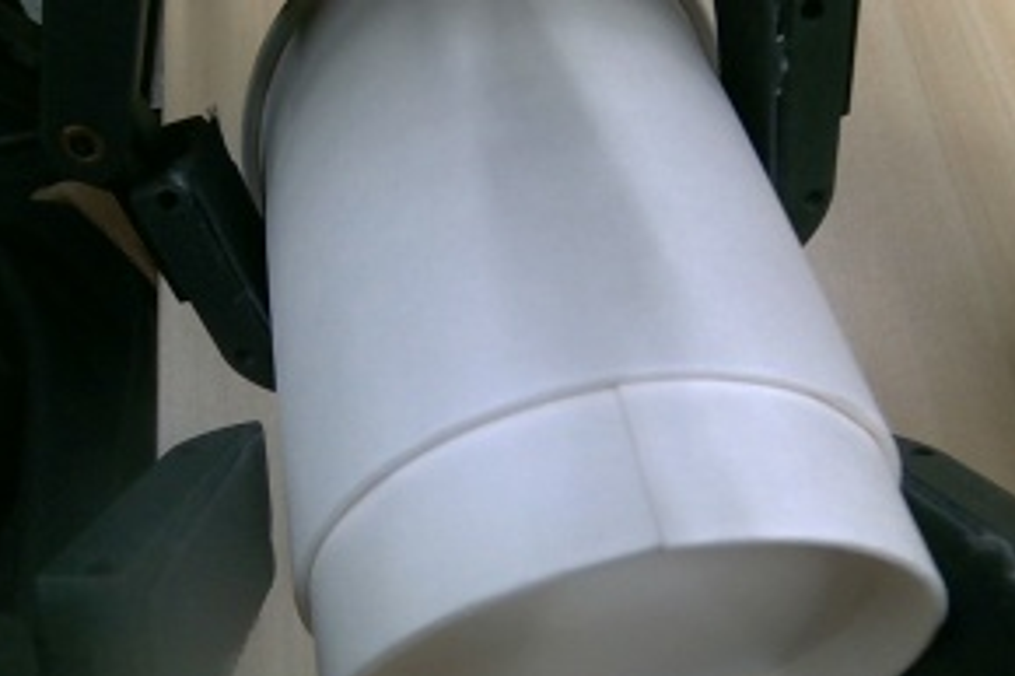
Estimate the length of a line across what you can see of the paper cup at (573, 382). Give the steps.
Actual size ≈ 5.2 cm
Edges: (282, 415), (849, 352)
Apparent size = √((849 − 282)² + (415 − 352)²) = 570 px
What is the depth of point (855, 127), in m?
0.180
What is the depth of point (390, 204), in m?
0.071
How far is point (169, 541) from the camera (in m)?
0.067
